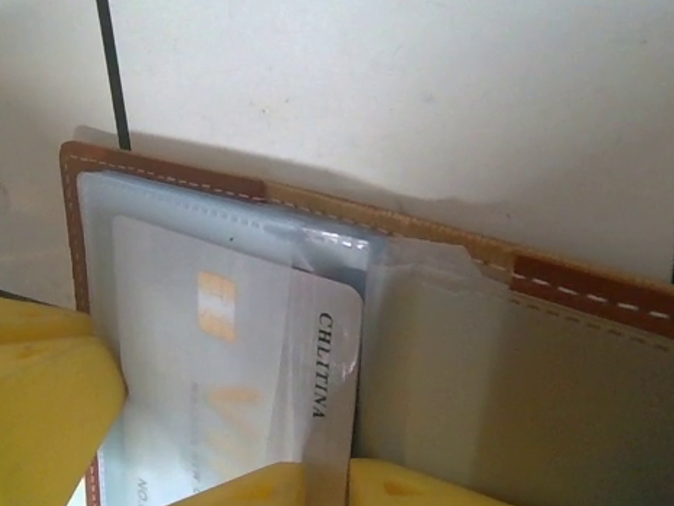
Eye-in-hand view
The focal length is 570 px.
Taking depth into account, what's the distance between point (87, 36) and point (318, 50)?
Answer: Approx. 2.3 inches.
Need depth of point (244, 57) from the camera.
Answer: Approx. 3.6 inches.
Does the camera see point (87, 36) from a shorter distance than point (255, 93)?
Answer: Nope.
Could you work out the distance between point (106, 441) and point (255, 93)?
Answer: Approx. 3.5 inches.
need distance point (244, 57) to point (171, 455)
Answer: Approx. 3.1 inches.
